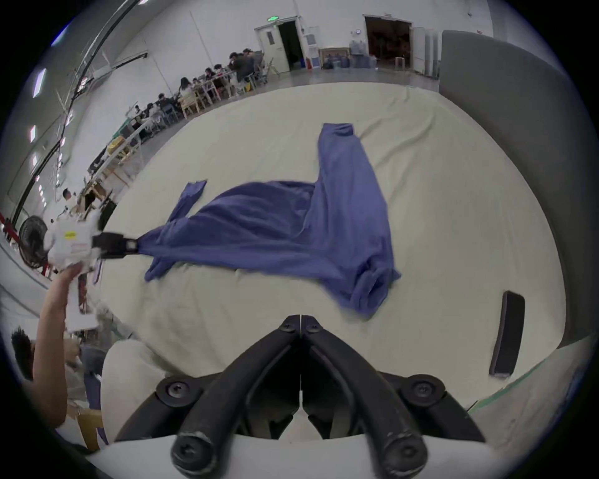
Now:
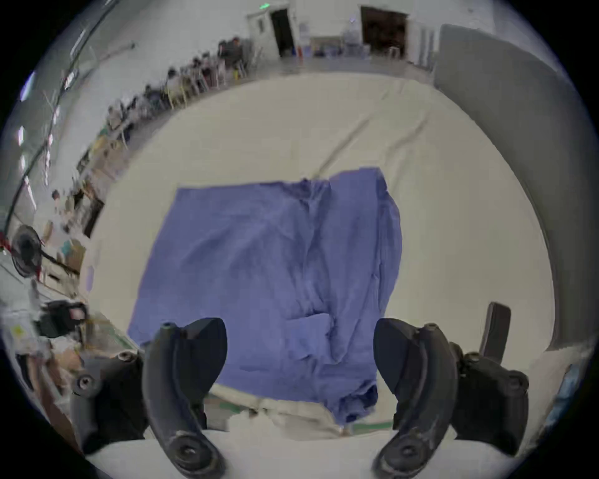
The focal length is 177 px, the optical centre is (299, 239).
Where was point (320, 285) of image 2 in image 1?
[333, 272]
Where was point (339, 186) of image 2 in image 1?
[350, 181]
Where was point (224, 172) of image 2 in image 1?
[239, 170]
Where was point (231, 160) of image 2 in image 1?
[245, 160]
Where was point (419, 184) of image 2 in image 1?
[426, 180]
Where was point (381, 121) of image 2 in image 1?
[389, 125]
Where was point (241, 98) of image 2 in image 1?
[254, 104]
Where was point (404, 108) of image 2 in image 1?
[410, 114]
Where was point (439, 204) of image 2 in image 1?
[446, 199]
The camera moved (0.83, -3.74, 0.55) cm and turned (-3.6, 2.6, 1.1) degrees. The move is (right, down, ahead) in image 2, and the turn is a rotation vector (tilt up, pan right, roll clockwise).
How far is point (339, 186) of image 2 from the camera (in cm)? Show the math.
Match in image 1: (350, 181)
Lens distortion: small
Corrected for the turn = (350, 181) rotated by (3.6, -2.6, -1.1) degrees = (341, 168)
Parallax in y = 168 - 186 = -18 px
Pixels from centre = 168 - 239 = -71 px
Depth = (focal length · move down - pixels from centre · move ahead) / parallax = (177 · (-3.74) - (-71) · 0.55) / (-18) = (-661.98 - (-39.05)) / (-18) = -622.93 / (-18) = 34.6 cm
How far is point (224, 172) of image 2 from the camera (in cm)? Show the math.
Match in image 1: (239, 170)
Lens distortion: too large to triangulate
Depth ≈ 42.3 cm
